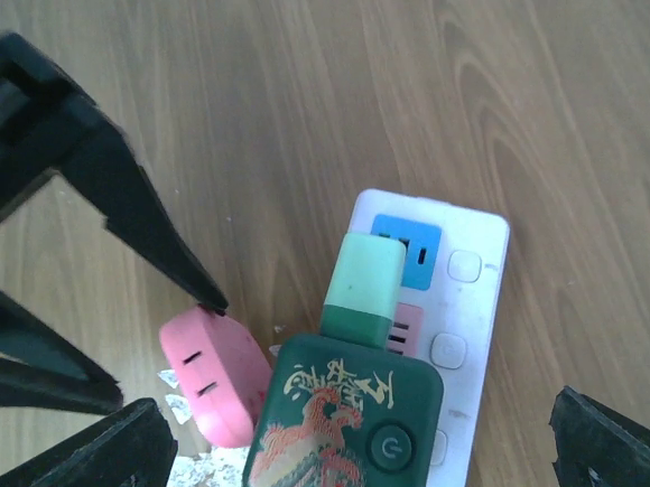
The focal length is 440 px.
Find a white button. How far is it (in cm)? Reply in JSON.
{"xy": [449, 346], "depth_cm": 19.9}
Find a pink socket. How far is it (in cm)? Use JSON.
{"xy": [222, 370], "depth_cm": 15.1}
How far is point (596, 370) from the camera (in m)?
0.224
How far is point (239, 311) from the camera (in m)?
0.240
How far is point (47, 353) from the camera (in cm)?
16.2
